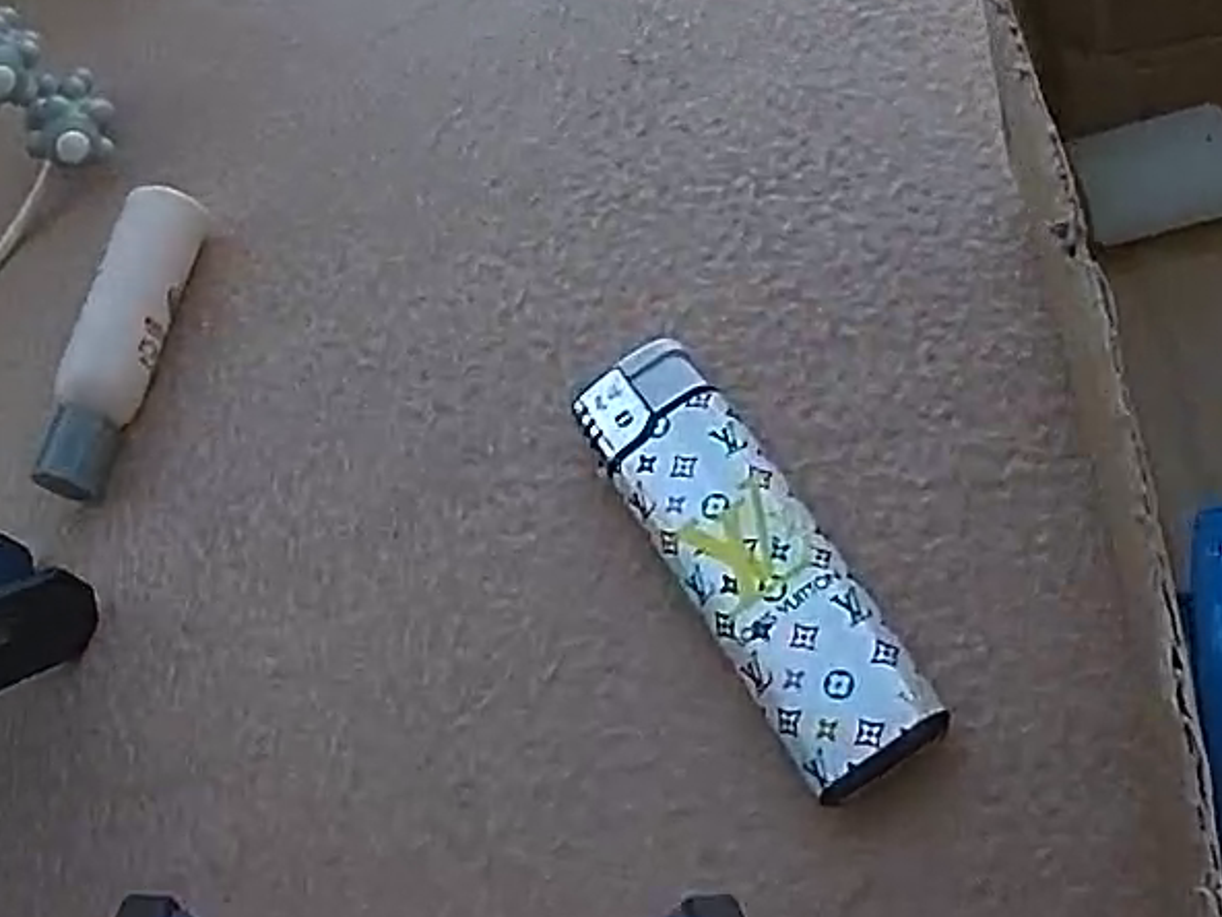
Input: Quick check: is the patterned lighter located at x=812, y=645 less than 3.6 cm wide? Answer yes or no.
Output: Yes
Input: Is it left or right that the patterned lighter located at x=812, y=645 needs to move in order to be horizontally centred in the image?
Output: Left
